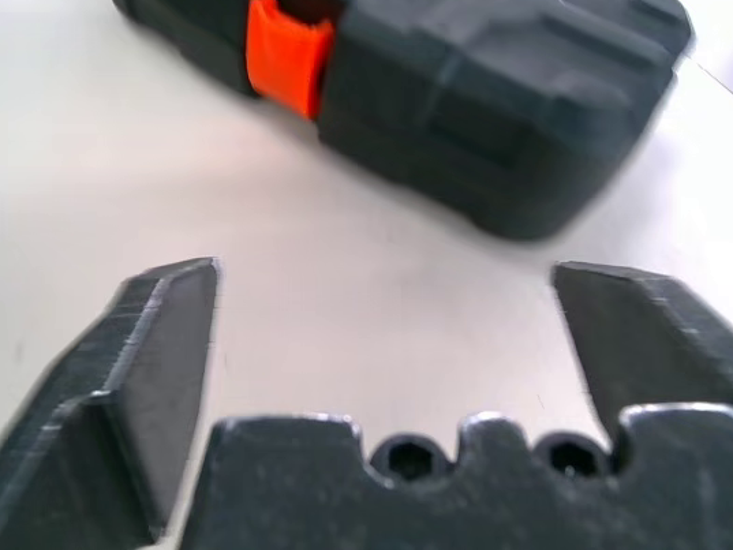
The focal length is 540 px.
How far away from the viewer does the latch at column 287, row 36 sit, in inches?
About 7.3 inches
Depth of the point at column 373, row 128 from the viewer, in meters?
About 0.191 meters
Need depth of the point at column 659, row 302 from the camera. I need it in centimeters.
About 7.2 centimeters
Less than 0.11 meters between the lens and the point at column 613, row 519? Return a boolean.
True
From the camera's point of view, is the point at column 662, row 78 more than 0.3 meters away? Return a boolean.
False
